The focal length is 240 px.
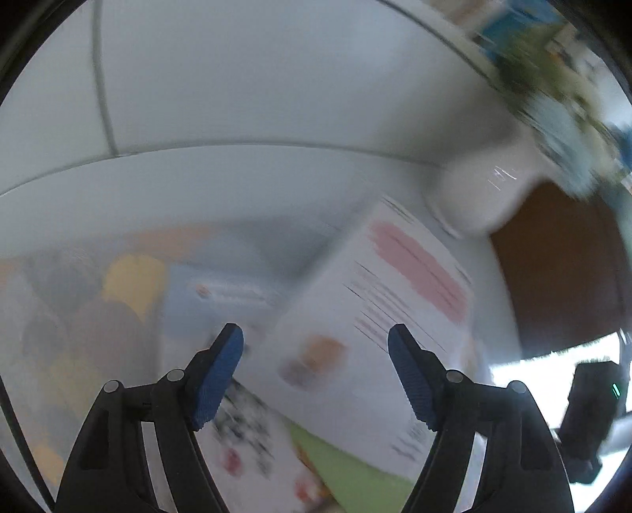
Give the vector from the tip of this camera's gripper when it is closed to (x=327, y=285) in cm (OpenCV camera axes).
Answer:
(0.9, -2.0, 2.9)

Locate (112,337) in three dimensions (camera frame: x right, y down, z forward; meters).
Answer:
(-0.118, 0.043, 0.100)

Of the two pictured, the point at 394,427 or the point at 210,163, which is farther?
the point at 210,163

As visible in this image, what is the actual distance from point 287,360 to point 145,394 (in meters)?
0.083

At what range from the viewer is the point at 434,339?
172 mm

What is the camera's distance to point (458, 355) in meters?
0.180

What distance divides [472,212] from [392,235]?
12.3 cm

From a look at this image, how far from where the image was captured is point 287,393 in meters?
0.123

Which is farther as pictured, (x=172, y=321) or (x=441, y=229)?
(x=441, y=229)

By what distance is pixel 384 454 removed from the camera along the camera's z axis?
12.0 centimetres

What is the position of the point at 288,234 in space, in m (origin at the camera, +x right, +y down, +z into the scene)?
(-0.018, -0.020, 0.171)

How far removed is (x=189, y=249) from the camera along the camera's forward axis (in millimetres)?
139

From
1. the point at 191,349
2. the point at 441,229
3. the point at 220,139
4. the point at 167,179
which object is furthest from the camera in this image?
the point at 441,229

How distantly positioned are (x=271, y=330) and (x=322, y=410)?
0.057 meters

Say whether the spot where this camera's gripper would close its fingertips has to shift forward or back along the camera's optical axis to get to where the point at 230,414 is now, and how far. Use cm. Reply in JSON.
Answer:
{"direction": "back", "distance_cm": 2.1}

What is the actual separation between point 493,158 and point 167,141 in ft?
1.035

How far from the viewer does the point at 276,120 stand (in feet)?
0.617

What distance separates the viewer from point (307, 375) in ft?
0.424

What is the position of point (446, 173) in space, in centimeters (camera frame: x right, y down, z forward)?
(15.9, -10.8, 24.8)

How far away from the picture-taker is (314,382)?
129 millimetres

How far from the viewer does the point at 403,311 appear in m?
0.170

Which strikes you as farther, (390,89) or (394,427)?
(390,89)

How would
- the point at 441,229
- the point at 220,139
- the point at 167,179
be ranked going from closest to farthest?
1. the point at 167,179
2. the point at 220,139
3. the point at 441,229

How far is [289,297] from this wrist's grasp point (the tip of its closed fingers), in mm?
29

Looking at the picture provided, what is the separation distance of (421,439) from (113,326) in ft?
0.715

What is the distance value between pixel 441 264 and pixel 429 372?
16.5 centimetres

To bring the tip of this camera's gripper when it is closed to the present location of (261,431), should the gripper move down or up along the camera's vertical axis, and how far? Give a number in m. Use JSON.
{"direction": "down", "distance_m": 0.060}
